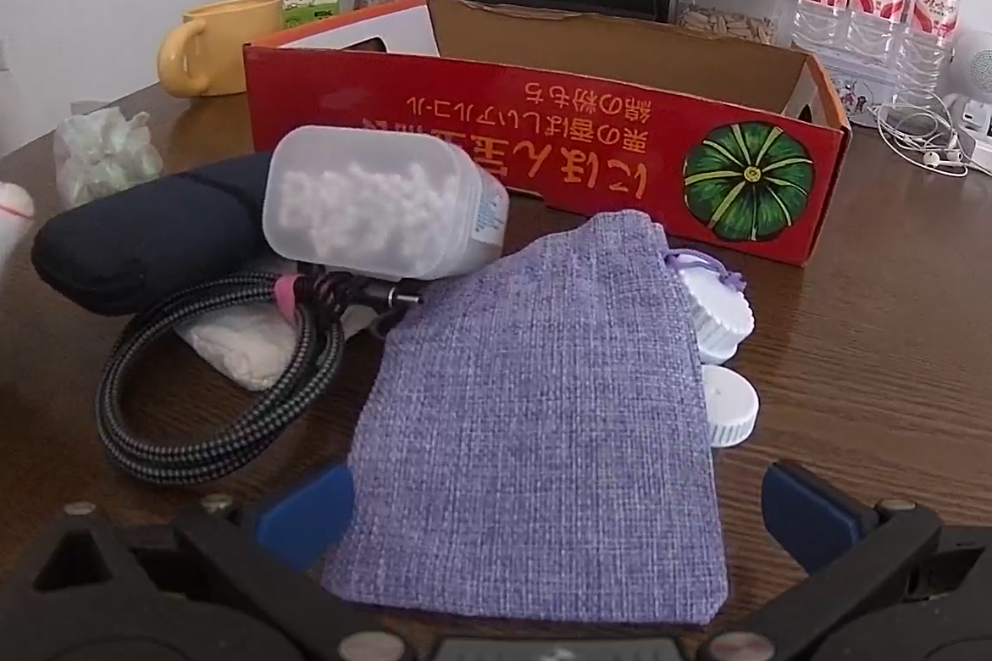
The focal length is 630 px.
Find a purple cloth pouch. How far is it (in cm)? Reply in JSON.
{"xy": [532, 466], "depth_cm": 15.5}
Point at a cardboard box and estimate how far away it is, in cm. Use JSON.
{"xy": [593, 114], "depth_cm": 27.6}
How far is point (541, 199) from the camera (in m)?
0.311
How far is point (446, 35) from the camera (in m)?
0.502
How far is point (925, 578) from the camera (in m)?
0.076
